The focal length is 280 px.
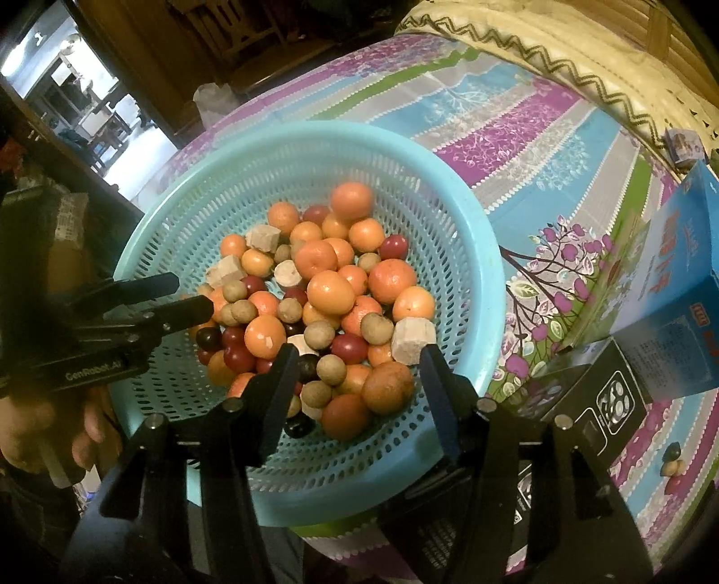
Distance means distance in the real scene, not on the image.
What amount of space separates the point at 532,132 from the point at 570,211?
0.529 ft

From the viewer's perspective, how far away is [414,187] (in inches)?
8.86

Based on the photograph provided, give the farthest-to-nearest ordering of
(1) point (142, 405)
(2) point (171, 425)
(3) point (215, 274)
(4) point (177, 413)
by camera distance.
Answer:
(3) point (215, 274) → (4) point (177, 413) → (1) point (142, 405) → (2) point (171, 425)

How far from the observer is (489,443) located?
56 mm

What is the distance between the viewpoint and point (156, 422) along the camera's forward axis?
0.203 ft

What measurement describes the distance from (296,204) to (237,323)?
15.3 centimetres

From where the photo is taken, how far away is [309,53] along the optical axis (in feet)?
2.476

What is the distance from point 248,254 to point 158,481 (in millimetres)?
264

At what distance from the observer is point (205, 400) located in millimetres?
236

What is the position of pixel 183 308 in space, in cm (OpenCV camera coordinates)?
(-10.4, 1.4, 14.5)

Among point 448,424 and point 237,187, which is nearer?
point 448,424

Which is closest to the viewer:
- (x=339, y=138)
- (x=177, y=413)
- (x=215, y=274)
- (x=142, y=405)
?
(x=142, y=405)

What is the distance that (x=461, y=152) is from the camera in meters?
0.322

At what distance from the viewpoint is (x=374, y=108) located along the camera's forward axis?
0.387 metres

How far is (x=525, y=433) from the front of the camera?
61 millimetres

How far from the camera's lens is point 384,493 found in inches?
4.40

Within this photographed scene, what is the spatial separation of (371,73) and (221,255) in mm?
475

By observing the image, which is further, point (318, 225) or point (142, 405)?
point (318, 225)

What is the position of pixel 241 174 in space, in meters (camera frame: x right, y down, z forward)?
(-0.129, -0.127, 0.278)

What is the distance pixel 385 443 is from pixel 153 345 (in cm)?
14.7

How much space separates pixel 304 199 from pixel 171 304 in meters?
0.208

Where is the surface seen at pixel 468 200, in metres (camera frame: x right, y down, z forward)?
(0.081, -0.061, 0.180)

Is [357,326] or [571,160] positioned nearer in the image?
[357,326]
